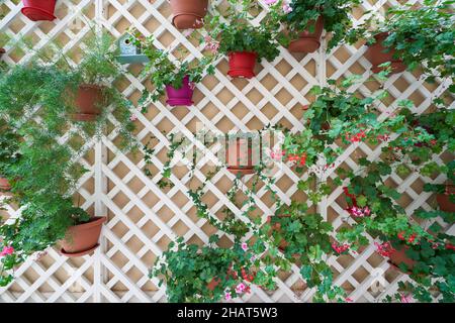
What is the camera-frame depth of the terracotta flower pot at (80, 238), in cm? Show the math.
Opposite edges: (60, 241), (104, 223)
Real size parallel to the image plane ≈ 23.6 cm
Size in the image = √((104 - 60)² + (241 - 223)²) = 48 px
Focal length ≈ 230 px
Distance = focal length · real size / size in the image = 230 · 23.6 / 48 = 113.1 cm
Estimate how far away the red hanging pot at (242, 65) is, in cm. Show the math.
Opposite edges: (228, 65), (256, 65)
Real size parallel to the image plane ≈ 13.6 cm
Size in the image = 256 - 228 = 28 px
Distance = focal length · real size / size in the image = 230 · 13.6 / 28 = 111.7 cm
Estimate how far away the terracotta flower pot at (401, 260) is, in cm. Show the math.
Opposite edges: (388, 261), (414, 261)
Real size parallel to the image plane ≈ 12.5 cm
Size in the image = 414 - 388 = 26 px
Distance = focal length · real size / size in the image = 230 · 12.5 / 26 = 110.6 cm
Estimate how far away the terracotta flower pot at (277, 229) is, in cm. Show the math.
Opposite edges: (282, 215), (281, 251)
Real size parallel to the image plane ≈ 17.9 cm
Size in the image = √((282 - 281)² + (251 - 215)²) = 36 px
Distance = focal length · real size / size in the image = 230 · 17.9 / 36 = 114.4 cm
